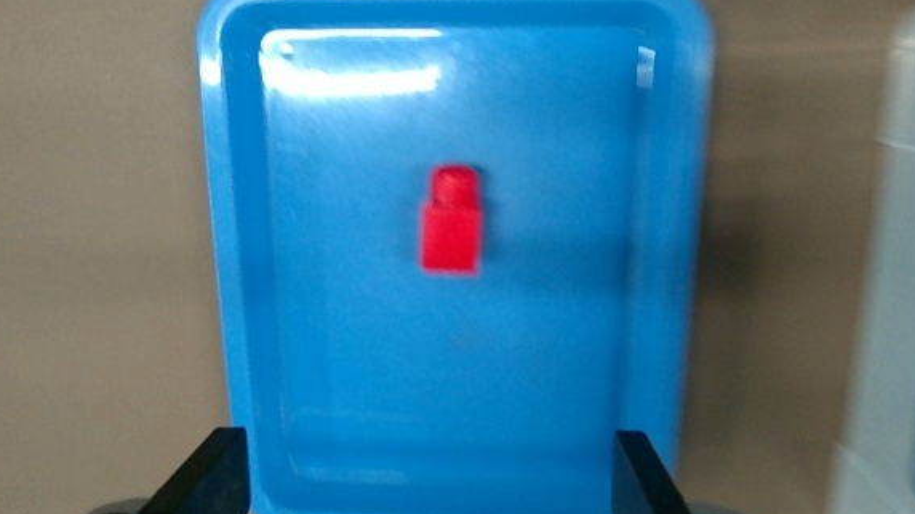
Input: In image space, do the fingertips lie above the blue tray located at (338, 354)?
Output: no
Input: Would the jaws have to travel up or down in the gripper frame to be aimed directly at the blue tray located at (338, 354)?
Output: down
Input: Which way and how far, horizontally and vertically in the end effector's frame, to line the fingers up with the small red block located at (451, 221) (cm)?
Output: 0.1 right and 5.3 up
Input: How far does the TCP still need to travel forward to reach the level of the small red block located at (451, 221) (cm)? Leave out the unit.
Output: 17.4
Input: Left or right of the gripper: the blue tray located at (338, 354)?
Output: left
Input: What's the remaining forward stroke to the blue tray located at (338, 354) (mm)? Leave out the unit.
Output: 223
